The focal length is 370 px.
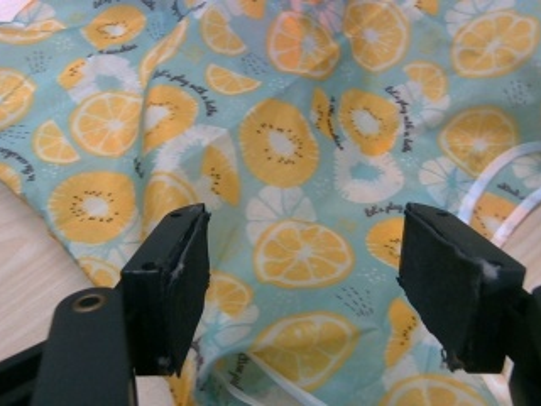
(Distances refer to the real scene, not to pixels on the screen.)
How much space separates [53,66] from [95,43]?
33 millimetres

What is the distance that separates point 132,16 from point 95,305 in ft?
0.863

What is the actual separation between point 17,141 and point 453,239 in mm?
249

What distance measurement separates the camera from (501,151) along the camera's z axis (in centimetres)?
24.2

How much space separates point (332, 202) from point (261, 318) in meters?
0.079

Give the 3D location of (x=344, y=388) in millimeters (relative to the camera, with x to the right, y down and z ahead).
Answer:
(34, 86, 169)

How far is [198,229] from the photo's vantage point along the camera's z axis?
0.093 meters

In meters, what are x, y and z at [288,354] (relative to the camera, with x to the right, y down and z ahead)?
(0.008, 0.070, 0.169)

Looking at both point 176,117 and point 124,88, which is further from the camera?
point 124,88

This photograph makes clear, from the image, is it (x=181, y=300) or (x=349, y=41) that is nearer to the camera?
(x=181, y=300)

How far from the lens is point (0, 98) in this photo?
234mm

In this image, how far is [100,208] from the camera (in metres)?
0.210

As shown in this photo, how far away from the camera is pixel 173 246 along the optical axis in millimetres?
79

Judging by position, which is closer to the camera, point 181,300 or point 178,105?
point 181,300

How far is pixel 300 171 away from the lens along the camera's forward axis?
20.8cm

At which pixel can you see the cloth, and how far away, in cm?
[300, 161], 20.9 cm

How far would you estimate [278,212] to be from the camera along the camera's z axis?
198mm

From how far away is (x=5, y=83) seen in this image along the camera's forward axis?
0.239 m
